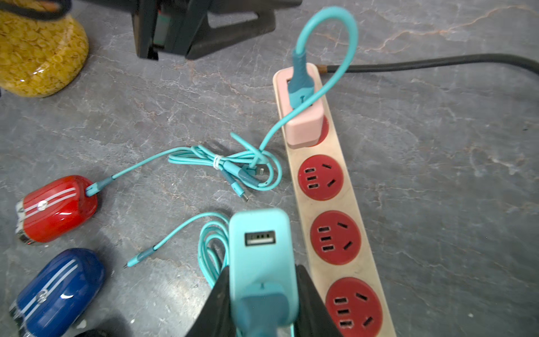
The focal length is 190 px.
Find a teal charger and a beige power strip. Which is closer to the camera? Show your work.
Teal charger: at (268, 233), depth ≈ 7.7 cm
Beige power strip: at (360, 268), depth ≈ 13.7 cm
Comparison: 7.7 < 13.7
Closer: teal charger
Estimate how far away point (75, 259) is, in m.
0.179
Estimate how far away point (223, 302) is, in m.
0.070
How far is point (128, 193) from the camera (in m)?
0.219
